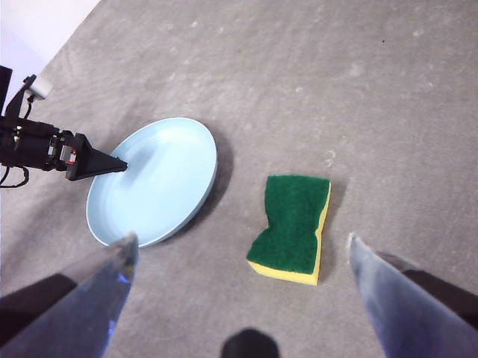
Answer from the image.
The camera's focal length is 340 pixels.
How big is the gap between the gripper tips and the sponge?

Right now, the sponge is 19.4 centimetres from the gripper tips.

